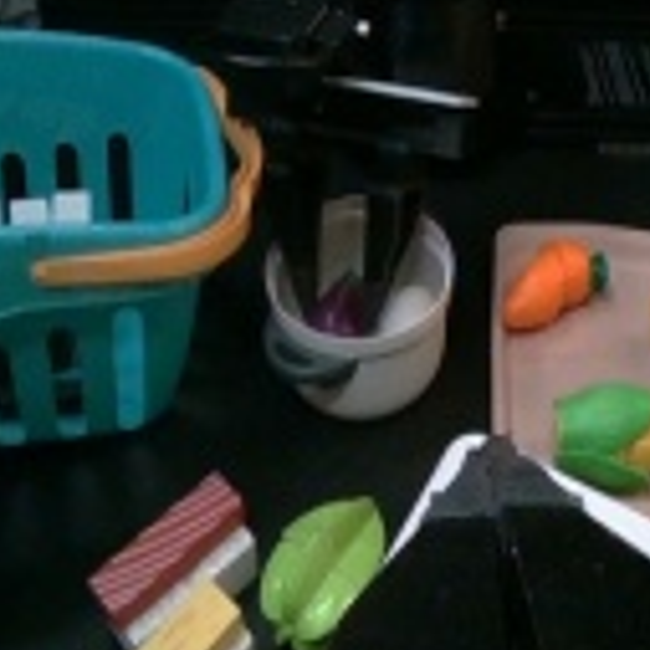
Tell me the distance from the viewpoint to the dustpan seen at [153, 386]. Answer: no dustpan visible
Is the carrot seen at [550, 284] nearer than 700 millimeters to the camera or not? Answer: yes
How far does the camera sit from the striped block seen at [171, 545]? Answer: 388 millimeters
